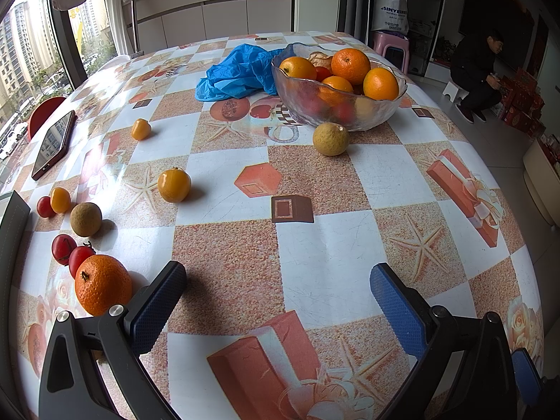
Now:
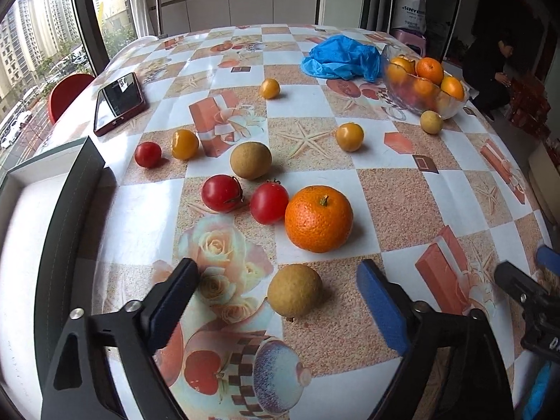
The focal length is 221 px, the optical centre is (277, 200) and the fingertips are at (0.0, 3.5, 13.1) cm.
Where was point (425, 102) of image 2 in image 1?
[328, 111]
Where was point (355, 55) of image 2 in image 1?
[246, 66]
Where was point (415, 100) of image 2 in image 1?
[312, 111]
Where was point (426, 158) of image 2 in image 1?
[298, 199]
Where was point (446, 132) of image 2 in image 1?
[368, 149]
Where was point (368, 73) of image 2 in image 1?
[267, 84]
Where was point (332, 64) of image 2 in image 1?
[221, 82]
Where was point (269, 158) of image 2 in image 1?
[99, 217]
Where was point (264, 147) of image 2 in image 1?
[92, 208]
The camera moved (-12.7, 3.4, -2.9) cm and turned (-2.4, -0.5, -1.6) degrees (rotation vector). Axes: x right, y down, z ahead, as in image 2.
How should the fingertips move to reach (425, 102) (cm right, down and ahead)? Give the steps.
In image 1: (328, 111)
Lens distortion: too large to triangulate
Estimated depth ≈ 18.9 cm
Right of the camera ≈ 16.6 cm
Down from the camera ≈ -11.0 cm
Offset = (right, down, depth) - fingertips = (16.6, -11.0, 18.9) - (0.0, 3.5, 13.1) = (16.6, -14.5, 5.8) cm
Between the fingers? no
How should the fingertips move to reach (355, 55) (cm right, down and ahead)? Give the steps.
In image 1: (246, 66)
Lens distortion: too large to triangulate
Estimated depth ≈ 22.9 cm
Right of the camera ≈ 10.2 cm
Down from the camera ≈ -18.8 cm
Offset = (right, down, depth) - fingertips = (10.2, -18.8, 22.9) - (0.0, 3.5, 13.1) = (10.2, -22.3, 9.8) cm
Between the fingers? no
